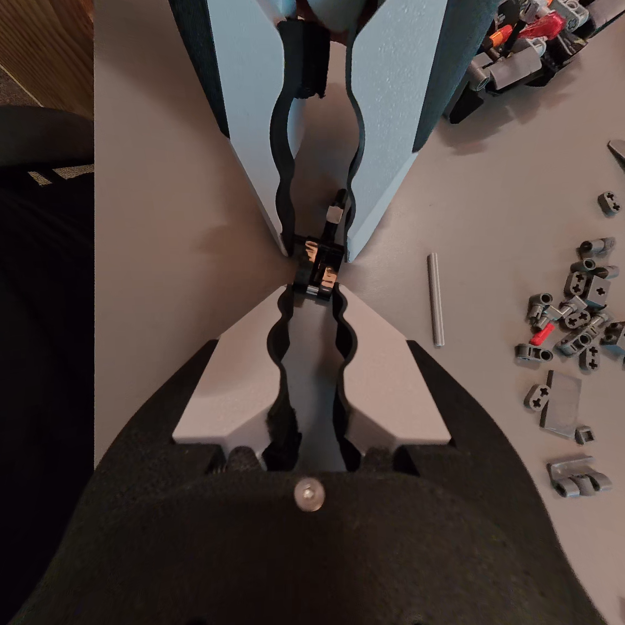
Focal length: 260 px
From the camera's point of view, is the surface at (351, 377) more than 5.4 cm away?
yes

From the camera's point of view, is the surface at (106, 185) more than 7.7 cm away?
yes

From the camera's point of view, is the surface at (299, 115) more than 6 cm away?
yes

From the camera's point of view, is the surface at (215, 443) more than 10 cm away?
no

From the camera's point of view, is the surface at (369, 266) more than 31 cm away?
no

